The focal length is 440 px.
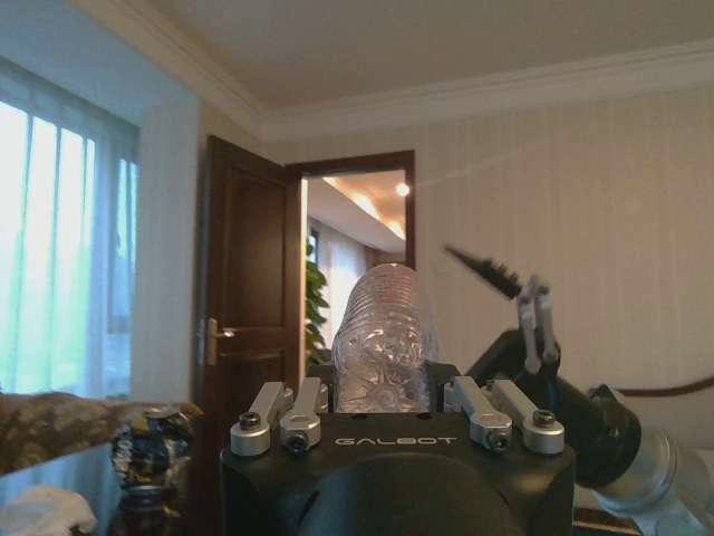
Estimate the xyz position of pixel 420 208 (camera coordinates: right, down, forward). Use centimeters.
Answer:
(36.9, -37.1, 257.3)

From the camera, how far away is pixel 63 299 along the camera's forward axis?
2.612m

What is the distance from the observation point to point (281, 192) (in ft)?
9.337

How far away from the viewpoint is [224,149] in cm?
243.9

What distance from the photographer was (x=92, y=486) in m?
0.567

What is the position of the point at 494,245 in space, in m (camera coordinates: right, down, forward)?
(0.758, -0.146, 2.411)

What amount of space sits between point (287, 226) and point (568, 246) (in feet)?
5.536

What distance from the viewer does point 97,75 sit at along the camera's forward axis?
2.200 meters

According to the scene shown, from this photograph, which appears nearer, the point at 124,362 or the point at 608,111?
the point at 608,111

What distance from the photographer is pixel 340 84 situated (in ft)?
8.482

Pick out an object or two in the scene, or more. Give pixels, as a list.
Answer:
- bottle (385,336)

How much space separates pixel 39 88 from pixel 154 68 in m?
0.962

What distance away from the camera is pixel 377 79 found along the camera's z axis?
2.534m

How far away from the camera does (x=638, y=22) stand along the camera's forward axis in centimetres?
201.9

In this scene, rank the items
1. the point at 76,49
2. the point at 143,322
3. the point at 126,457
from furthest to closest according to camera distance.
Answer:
the point at 143,322 > the point at 76,49 > the point at 126,457

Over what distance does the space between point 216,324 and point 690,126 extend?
2.593 meters

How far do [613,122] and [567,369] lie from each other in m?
1.297

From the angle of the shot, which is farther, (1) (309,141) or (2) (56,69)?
(1) (309,141)
